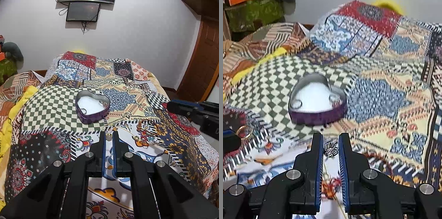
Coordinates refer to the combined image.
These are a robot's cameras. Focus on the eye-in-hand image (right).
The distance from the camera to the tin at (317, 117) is 30.2 centimetres.
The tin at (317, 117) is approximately 10.4 centimetres in width.
